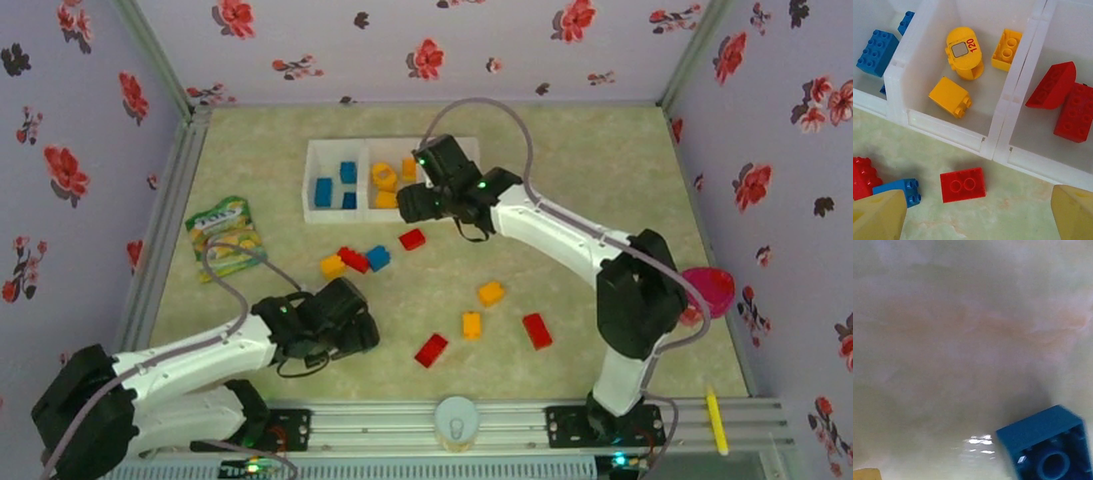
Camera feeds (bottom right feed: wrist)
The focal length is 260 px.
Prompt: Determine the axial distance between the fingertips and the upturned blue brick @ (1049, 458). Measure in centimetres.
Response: Approximately 1.2 cm

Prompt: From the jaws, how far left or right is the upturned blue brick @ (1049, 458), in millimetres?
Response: Right by 25 mm

